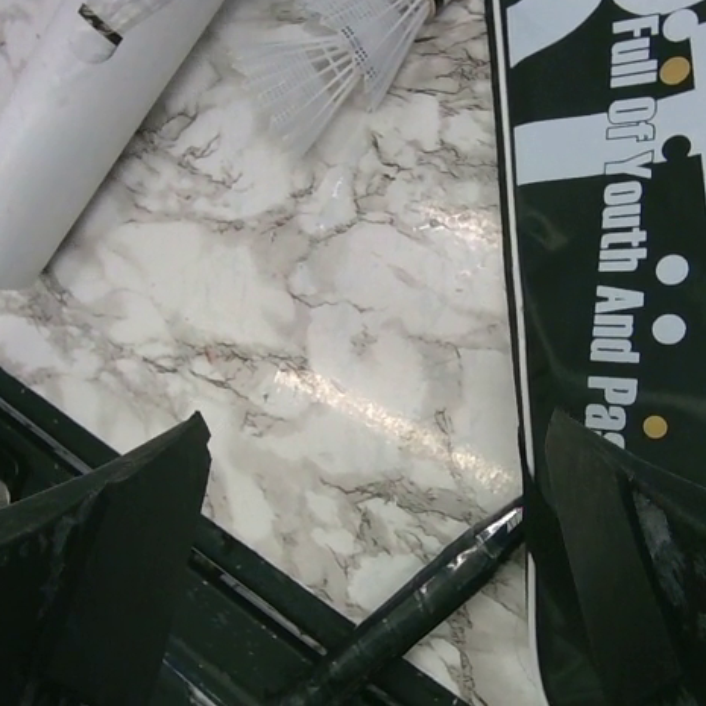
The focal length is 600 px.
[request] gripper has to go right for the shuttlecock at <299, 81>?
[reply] no
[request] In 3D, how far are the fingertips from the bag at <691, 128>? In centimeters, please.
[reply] 19.1
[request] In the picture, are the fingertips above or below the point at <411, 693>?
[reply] above
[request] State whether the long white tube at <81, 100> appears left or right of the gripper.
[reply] left
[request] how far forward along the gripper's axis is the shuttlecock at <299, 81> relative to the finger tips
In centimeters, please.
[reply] 21.2
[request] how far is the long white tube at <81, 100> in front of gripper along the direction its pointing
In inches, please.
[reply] 9.7
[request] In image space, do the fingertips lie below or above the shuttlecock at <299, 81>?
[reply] below
